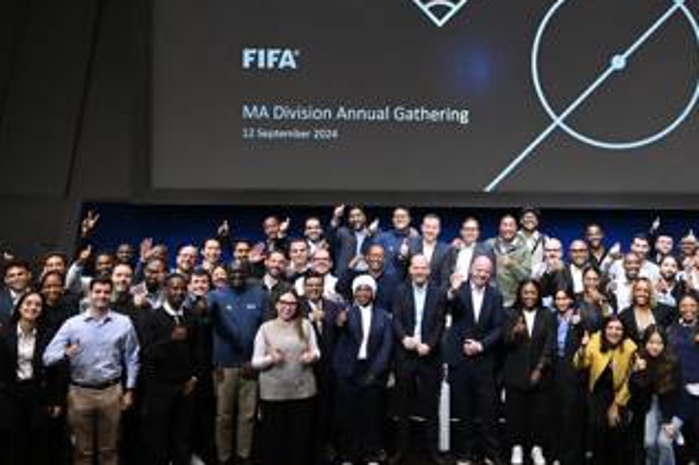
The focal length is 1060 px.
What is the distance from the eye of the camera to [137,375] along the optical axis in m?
7.27

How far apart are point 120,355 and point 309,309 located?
131cm

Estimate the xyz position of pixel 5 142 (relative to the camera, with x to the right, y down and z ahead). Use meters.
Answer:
(-3.60, -0.97, 11.69)

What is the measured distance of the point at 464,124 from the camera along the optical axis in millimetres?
10509

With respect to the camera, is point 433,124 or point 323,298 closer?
point 323,298

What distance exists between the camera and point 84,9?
1163cm

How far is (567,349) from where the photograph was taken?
7535 mm

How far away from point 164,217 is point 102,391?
4678 millimetres

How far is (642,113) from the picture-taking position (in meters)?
10.3

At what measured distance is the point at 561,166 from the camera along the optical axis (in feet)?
34.1

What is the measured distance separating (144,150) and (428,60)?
2.94 meters

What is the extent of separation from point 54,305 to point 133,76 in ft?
13.4

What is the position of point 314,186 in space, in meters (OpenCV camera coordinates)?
(-0.34, -0.46, 10.61)

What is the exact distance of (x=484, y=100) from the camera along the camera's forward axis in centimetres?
1049

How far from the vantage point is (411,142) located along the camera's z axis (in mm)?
10518

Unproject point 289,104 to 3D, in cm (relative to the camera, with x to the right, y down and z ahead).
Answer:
(-58, -127, 1058)

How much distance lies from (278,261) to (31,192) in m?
4.56

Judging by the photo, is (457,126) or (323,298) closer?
(323,298)

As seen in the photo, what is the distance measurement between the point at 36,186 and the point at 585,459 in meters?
6.67

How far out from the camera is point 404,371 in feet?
25.2

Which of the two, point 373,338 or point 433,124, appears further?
point 433,124
